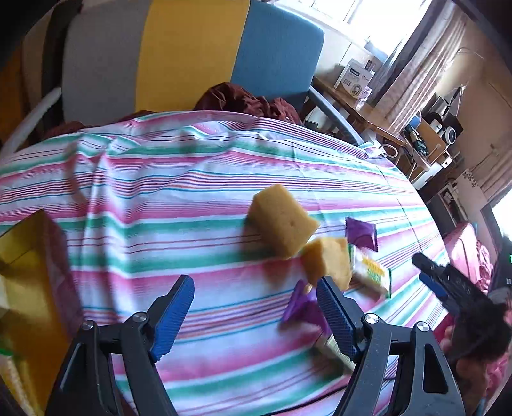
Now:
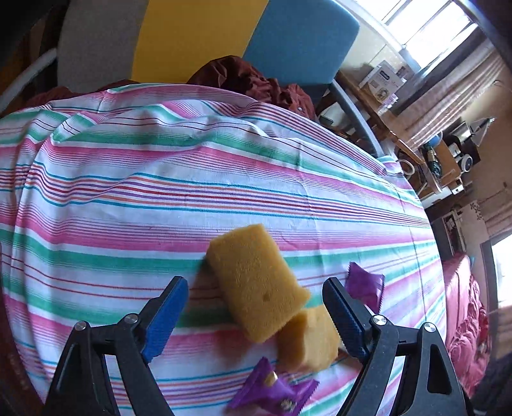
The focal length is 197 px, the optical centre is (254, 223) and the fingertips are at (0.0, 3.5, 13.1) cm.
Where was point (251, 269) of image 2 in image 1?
[280, 209]
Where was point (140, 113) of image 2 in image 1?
[179, 133]
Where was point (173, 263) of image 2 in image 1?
[227, 221]
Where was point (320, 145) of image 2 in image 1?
[308, 142]
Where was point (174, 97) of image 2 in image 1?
[193, 121]
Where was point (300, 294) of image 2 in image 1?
[314, 223]
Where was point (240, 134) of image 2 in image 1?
[252, 141]
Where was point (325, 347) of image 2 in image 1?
[341, 265]
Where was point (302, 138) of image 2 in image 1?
[293, 139]
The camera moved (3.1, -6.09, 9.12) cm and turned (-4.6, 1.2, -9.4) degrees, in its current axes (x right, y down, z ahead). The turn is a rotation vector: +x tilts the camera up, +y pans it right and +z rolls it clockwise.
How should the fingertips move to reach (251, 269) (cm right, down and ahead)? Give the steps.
Match in image 1: (280, 209)
Lens distortion: small
Without the rotation = (280, 209) rotated by (4.6, -1.2, 9.4) degrees = (279, 197)
Shift in y = 197 - 269 = -72 px
Pixels from centre = 197 - 223 = -26 px
Depth = (focal length · move down - pixels from centre · move ahead) / shift = (197 · (-6.09) - (-26) · 9.12) / (-72) = (-1199.73 - (-237.12)) / (-72) = -962.61 / (-72) = 13.4 cm
Right of the camera = (x - centre x) · depth / focal length = (251 - 254) · 13.4 / 197 = -0.2 cm
Down from the camera = (y - centre y) · depth / focal length = (269 - 223) · 13.4 / 197 = 3.1 cm
Offset = (right, down, depth) - fingertips = (-0.2, 3.1, 13.4) - (0.0, 3.5, 13.1) = (-0.2, -0.4, 0.3) cm
Is that point where the fingertips would close? yes
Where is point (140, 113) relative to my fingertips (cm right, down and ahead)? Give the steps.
Match in image 1: (179, 133)
Lens distortion: too large to triangulate
Depth ≈ 17.1 cm
Right of the camera ≈ -13.1 cm
Down from the camera ≈ -12.6 cm
Offset = (right, down, depth) - fingertips = (-13.1, -12.6, 17.1) - (0.0, 3.5, 13.1) = (-13.1, -16.1, 4.0) cm
Is that point where the fingertips would close? no
